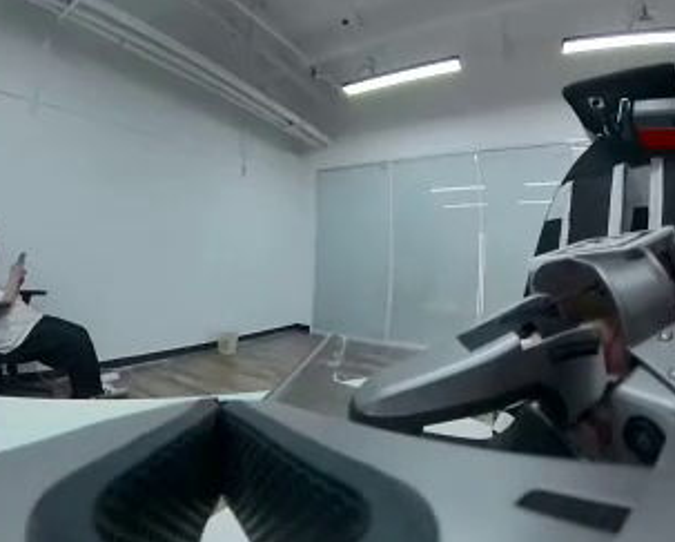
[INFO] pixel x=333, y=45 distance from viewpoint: 3.6 m.
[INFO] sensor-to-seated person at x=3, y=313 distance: 1.2 m.
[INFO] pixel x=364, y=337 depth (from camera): 4.7 m.
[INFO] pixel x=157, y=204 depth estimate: 2.7 m.
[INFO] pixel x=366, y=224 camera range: 4.7 m.
